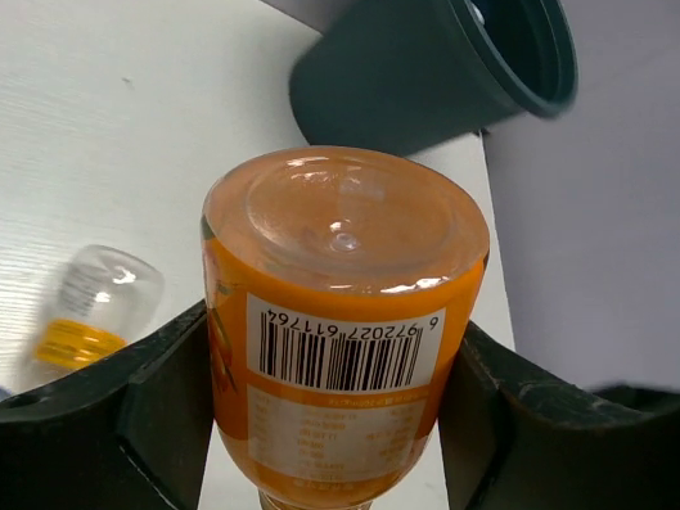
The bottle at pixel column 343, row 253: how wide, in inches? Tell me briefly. The real-world width of the bottle at pixel column 343, row 253 is close to 2.1 inches.
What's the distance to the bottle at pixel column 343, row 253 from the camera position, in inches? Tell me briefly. Along the camera's viewing axis, the bottle at pixel column 343, row 253 is 3.7 inches out.
